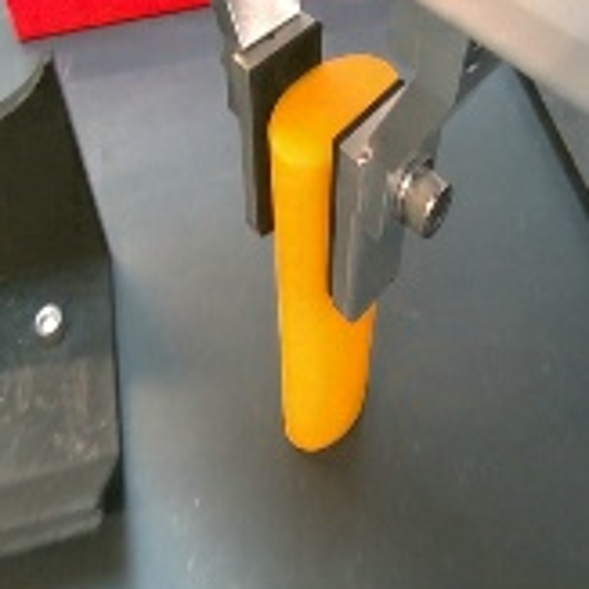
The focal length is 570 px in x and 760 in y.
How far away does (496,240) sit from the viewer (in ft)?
0.809

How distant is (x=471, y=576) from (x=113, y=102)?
0.231 metres

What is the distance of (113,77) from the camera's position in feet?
0.971

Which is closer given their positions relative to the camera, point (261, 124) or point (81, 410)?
point (261, 124)

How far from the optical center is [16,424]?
0.197 metres

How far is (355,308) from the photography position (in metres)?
0.143

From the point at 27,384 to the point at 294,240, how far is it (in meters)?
0.120

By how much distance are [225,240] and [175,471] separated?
82 mm

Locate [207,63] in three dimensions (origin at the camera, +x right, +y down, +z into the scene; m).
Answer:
(-0.045, -0.090, 0.301)

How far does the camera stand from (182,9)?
0.322m

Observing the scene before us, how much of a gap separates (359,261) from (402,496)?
86 millimetres

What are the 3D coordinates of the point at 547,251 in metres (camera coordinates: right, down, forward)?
(0.109, -0.014, 0.244)

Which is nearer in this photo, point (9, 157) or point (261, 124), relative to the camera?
point (261, 124)

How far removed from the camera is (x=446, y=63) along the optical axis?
9.8 centimetres

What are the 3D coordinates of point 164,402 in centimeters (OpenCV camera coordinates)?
(-4.9, 3.1, 20.9)

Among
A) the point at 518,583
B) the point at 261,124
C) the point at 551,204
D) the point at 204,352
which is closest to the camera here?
the point at 261,124

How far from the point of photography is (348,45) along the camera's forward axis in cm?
30.9

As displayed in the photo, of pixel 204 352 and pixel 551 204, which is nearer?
pixel 204 352

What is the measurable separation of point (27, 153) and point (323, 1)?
0.625 ft

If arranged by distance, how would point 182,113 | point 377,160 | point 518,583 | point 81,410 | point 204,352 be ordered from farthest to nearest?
point 182,113, point 204,352, point 81,410, point 518,583, point 377,160

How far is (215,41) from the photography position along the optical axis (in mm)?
310

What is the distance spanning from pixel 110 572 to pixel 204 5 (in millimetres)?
237

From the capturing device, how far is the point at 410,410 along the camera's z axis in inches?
8.20
